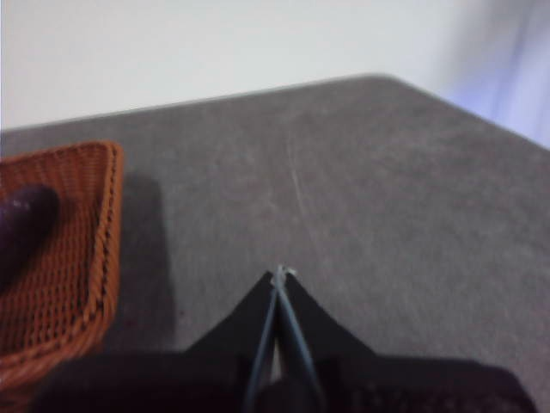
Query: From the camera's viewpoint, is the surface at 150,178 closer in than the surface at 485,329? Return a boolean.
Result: false
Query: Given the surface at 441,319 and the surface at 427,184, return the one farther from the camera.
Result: the surface at 427,184
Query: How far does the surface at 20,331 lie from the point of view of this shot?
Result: 26.4 cm
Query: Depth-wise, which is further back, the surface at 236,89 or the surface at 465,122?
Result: the surface at 236,89
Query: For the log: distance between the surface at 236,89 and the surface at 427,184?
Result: 43.1 cm
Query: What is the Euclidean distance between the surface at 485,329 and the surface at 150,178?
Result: 37.7 cm
